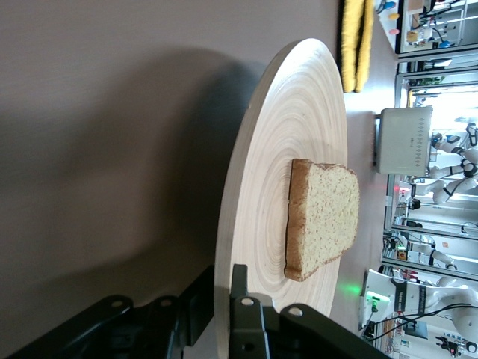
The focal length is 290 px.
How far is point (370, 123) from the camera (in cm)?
92.9
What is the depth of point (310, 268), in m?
0.266
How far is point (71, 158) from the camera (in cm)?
13.2
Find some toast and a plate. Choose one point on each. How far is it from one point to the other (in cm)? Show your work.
Toast: at (322, 217), depth ≈ 27.9 cm
Plate: at (262, 188), depth ≈ 20.5 cm
Offset across the image ≈ 7.0 cm
Depth offset = 27.9 − 20.5 = 7.4 cm
Straight-line distance = √(offset across the image² + depth offset²) = √(7.0² + 7.4²) = 10.2 cm
